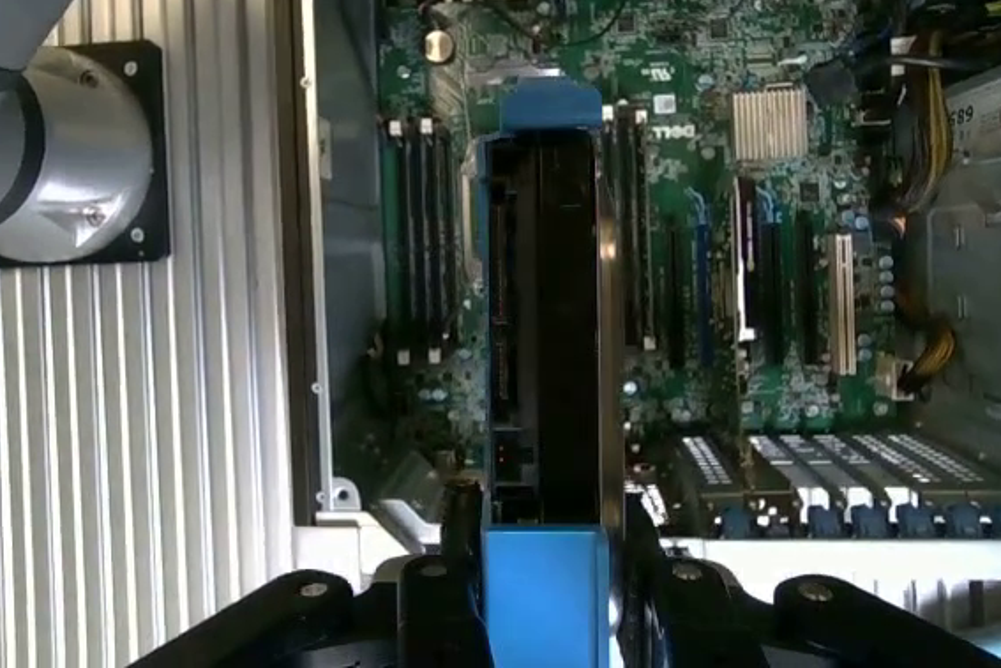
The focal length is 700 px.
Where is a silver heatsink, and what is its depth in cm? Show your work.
Pixel: (770, 124)
Edge pixels: (733, 128), (807, 123)
Size in the image = sqrt((807 - 733)^2 + (128 - 123)^2) = 74 px
Real size: about 4.5 cm
Depth = focal length * real size / size in the image = 700 * 4.5 / 74 = 42.6 cm
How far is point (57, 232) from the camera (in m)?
0.453
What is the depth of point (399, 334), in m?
0.459
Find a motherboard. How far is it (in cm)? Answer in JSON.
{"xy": [719, 50], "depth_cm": 44.4}
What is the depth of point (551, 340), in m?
0.114
